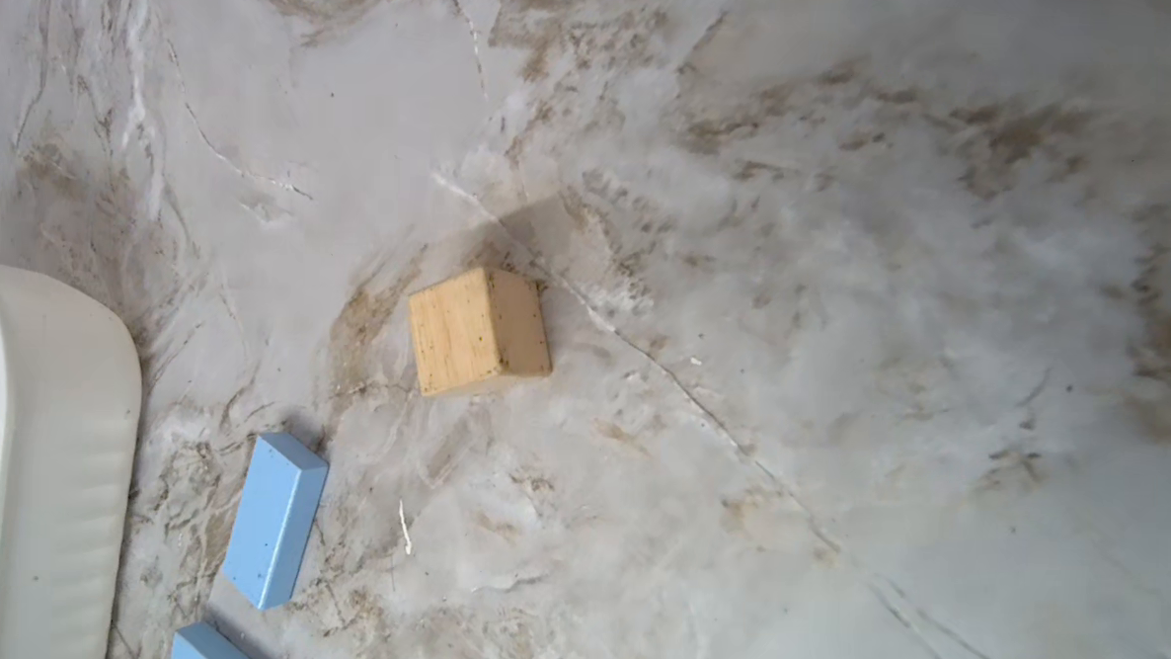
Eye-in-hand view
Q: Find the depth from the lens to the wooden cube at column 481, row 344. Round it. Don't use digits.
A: Nineteen centimetres
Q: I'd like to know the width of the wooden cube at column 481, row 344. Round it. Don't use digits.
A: Four centimetres
